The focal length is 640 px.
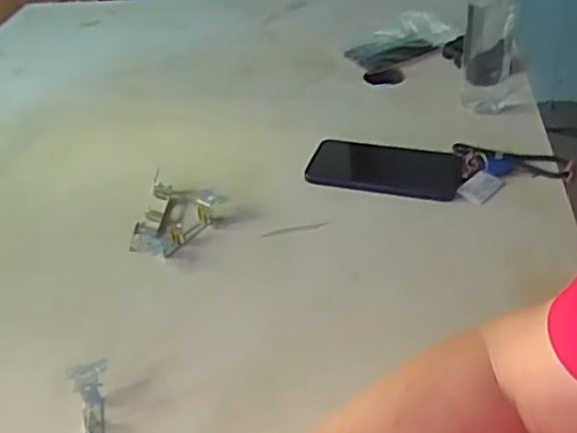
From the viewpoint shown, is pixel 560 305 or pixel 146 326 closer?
pixel 560 305

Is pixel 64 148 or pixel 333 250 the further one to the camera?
pixel 64 148

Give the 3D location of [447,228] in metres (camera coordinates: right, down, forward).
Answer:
(0.163, 0.012, 0.652)

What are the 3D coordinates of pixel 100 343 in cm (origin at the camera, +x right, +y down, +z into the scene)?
(-15.9, 10.7, 54.1)

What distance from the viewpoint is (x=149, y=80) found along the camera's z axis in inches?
38.24

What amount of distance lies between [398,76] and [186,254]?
0.46 m

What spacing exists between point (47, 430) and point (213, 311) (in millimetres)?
177

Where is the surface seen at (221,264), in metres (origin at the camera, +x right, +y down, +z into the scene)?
(-0.067, 0.048, 0.639)

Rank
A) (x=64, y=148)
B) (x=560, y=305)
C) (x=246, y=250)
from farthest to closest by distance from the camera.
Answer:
(x=64, y=148), (x=246, y=250), (x=560, y=305)

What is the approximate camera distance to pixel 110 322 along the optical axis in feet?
1.84

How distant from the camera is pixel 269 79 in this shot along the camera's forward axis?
974 mm

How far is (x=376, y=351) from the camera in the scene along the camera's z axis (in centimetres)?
61.8

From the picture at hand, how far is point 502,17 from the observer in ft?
2.38

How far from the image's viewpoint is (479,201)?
0.67m

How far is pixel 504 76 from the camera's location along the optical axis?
776mm

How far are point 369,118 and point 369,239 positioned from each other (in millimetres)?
254

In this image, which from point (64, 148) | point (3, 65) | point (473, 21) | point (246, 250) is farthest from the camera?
point (3, 65)

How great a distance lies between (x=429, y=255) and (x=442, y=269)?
20 mm

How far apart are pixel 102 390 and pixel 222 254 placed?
0.19 metres

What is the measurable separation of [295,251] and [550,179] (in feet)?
0.95

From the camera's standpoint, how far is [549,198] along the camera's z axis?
653 mm

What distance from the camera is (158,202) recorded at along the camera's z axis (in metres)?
0.72

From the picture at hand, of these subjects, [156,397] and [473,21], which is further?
[473,21]
